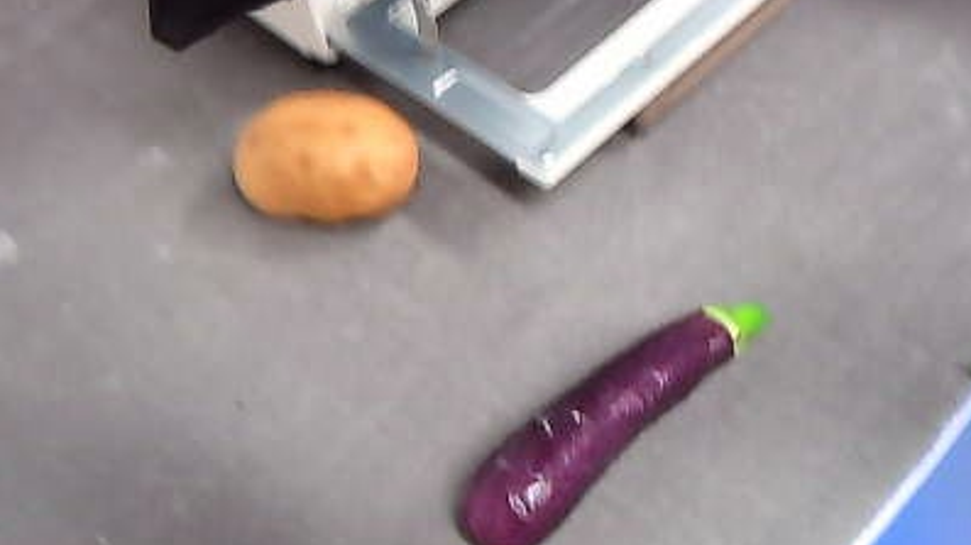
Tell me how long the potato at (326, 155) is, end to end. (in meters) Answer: 0.090 metres
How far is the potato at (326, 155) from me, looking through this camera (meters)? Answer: 0.531 metres
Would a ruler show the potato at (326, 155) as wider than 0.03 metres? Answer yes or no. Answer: Yes
